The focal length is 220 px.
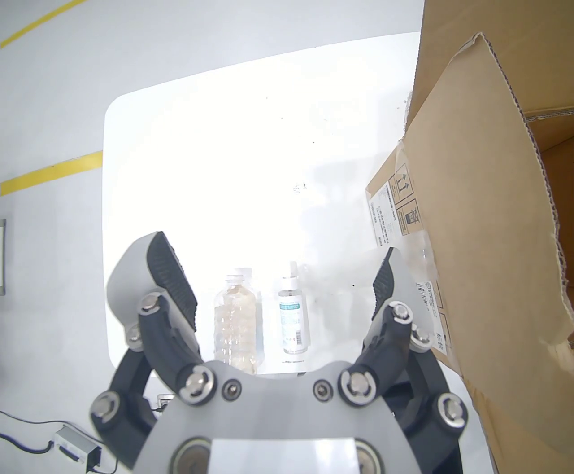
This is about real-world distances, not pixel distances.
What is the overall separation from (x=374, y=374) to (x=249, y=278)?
32.8cm

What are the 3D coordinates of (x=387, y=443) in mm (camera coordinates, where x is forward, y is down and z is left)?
(48, 49, -26)

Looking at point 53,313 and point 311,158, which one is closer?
point 311,158

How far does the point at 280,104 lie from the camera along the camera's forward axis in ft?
1.326

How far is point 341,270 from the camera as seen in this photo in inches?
14.21

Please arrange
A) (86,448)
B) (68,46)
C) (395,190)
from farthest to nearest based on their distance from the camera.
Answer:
(68,46), (86,448), (395,190)

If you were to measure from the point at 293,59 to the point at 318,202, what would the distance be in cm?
29.5

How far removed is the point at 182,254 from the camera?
0.402 metres

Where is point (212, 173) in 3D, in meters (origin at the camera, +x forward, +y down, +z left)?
(0.410, -0.127, 0.128)

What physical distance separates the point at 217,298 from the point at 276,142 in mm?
294

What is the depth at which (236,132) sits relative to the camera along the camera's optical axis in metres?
0.411

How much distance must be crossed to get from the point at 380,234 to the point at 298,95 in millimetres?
301

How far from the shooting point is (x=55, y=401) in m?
1.099

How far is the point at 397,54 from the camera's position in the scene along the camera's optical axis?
1.242 feet

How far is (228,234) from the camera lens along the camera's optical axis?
15.50 inches

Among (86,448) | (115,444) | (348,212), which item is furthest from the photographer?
(86,448)

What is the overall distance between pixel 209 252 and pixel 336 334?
26.3 cm

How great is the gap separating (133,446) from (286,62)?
54.4 cm

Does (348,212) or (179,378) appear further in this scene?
(348,212)

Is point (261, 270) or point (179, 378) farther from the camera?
point (261, 270)

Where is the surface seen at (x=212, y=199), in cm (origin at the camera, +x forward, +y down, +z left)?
(40.5, -7.6, 12.6)

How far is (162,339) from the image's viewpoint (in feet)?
0.239

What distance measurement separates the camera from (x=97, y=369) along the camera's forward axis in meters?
1.100
